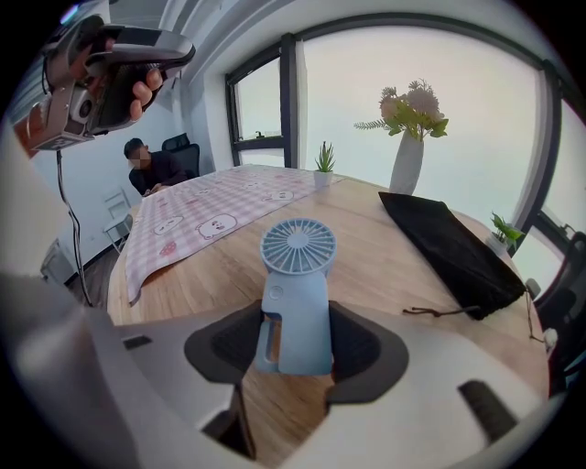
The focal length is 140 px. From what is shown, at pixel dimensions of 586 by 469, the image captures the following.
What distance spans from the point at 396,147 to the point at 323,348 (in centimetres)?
97.3

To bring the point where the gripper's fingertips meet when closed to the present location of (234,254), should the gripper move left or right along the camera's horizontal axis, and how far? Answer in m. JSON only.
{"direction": "left", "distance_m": 0.082}

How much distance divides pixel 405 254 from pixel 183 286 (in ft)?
1.053

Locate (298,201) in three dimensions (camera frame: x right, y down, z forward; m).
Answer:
(0.006, -0.081, 0.338)

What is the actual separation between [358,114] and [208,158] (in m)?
1.700

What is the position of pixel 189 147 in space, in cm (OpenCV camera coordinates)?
(-116.9, -95.7, 116.0)

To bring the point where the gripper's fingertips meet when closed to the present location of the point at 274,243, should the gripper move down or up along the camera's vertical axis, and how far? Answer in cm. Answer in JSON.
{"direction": "up", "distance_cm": 4.6}

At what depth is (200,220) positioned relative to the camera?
0.909 ft

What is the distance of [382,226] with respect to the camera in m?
0.246

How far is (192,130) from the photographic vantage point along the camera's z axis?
1444 millimetres

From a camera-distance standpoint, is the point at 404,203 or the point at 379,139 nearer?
the point at 404,203

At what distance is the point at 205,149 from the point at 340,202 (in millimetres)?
1919

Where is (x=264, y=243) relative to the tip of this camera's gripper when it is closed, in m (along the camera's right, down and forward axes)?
(-0.020, -0.046, 0.009)

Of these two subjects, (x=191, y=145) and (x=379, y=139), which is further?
(x=191, y=145)

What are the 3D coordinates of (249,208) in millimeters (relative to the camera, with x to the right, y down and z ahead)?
(-109, -61, 312)

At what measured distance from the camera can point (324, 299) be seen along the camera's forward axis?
8.9 centimetres

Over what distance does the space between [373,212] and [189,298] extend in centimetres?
37.0

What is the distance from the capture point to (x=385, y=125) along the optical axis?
0.245 metres

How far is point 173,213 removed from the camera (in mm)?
315

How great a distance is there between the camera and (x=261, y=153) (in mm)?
1298

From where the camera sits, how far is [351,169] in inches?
34.47

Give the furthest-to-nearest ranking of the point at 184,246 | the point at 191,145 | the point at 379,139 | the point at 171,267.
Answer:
the point at 191,145 > the point at 379,139 > the point at 184,246 > the point at 171,267

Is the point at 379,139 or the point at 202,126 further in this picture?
the point at 202,126

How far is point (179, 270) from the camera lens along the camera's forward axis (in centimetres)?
16.3

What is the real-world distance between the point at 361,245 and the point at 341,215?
9.5cm

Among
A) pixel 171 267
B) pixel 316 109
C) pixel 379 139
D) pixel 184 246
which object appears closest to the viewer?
pixel 171 267

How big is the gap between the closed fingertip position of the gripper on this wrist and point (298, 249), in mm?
42
